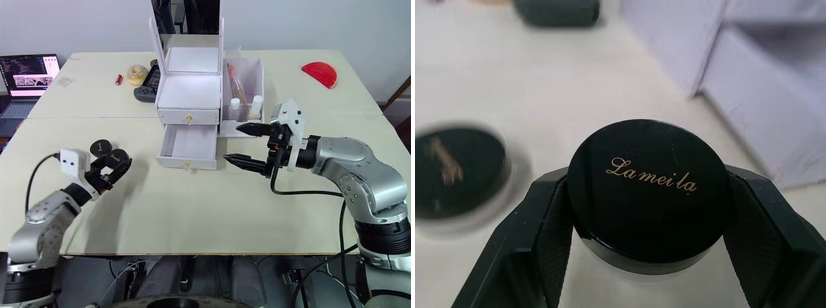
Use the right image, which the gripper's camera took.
Q1. Which lies at a shorter distance from the camera: the surface at <504, 169> or the surface at <582, 237>?
A1. The surface at <582, 237>

Q2. For this image, determine the depth of the black compact at <650, 192>. Measure in cm.
A2. 7.5 cm

Q3. Estimate the camera's range to the surface at <432, 193>. Measure in cm.
A3. 10.8 cm

Q4. how far between the surface at <582, 237> and the black compact at <650, 192>
Measure in cm.
A4. 2.3 cm

Q5. how much farther is the surface at <506, 167> compared to the surface at <627, 154>
Measure in cm.
A5. 4.5 cm

